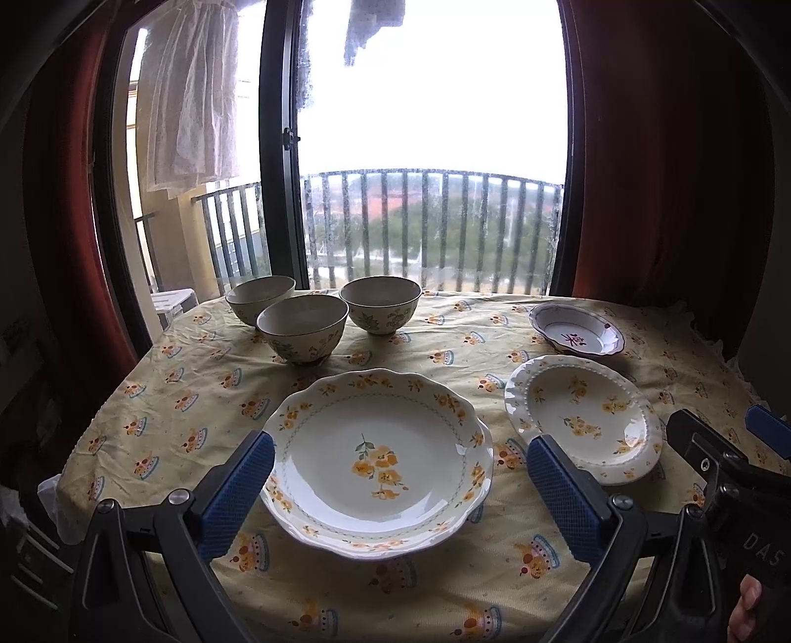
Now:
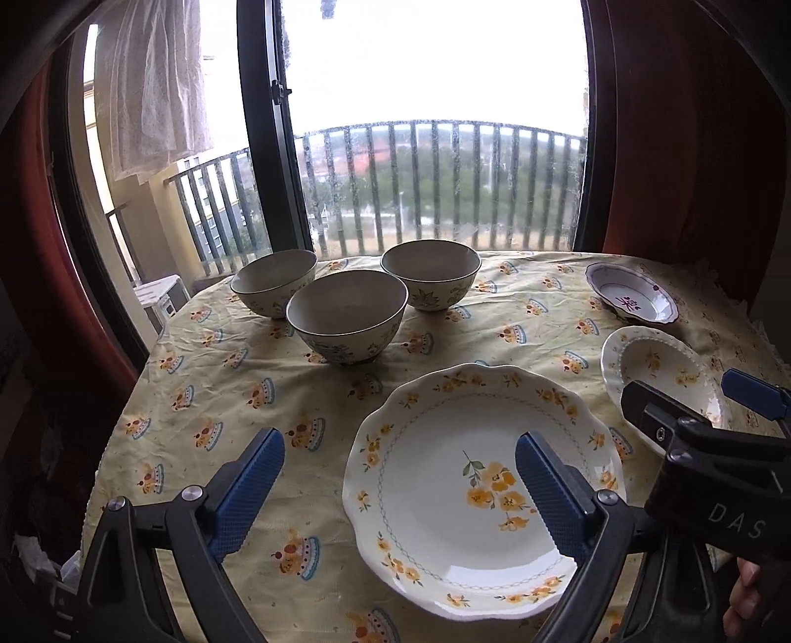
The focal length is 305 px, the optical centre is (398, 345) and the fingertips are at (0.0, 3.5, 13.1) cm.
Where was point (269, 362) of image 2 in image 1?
[243, 358]
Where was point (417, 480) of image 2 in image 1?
[319, 447]
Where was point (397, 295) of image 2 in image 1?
[340, 313]
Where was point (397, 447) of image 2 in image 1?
[311, 421]
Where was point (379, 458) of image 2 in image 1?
[294, 425]
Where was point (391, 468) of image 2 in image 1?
[301, 434]
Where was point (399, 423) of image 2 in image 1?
[317, 405]
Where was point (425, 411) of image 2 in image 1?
[340, 400]
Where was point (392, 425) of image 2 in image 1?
[310, 404]
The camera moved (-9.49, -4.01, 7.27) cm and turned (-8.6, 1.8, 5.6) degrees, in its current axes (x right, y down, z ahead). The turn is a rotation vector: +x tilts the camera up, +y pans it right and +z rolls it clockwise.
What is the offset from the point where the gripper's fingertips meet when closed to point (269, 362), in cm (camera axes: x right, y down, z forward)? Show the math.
Match in image 1: (243, 358)
Lens distortion: too large to triangulate
Estimated depth: about 34.2 cm
Right of the camera: about -15.6 cm
Down from the camera: about 2.0 cm
From the fingertips = (right, down, depth) - fingertips = (-15.6, 2.0, 34.2) - (0.0, 3.5, 13.1) = (-15.6, -1.5, 21.1) cm
Would the fingertips close on that exact spot? no
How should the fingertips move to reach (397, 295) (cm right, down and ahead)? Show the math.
Match in image 1: (340, 313)
Lens distortion: small
Corrected for the turn = (340, 313) rotated by (8.6, -1.8, -5.6) degrees = (323, 272)
Disparity in x = 323 - 397 = -74 px
Pixels from centre = 323 - 398 = -75 px
Depth = (focal length * move right - pixels from centre * move ahead) / disparity = (305 * (-9.49) - (-75) * 7.27) / (-74) = (-2894.45 - (-545.25)) / (-74) = -2349.2 / (-74) = 31.7 cm
Right of the camera = (x - centre x) * depth / focal length = (397 - 398) * 31.7 / 305 = -0.1 cm
Down from the camera = (y - centre y) * depth / focal length = (295 - 345) * 31.7 / 305 = -5.2 cm
From the fingertips = (right, down, depth) - fingertips = (-0.1, -5.2, 31.7) - (0.0, 3.5, 13.1) = (-0.1, -8.7, 18.6) cm
Would the fingertips close on that exact spot? no
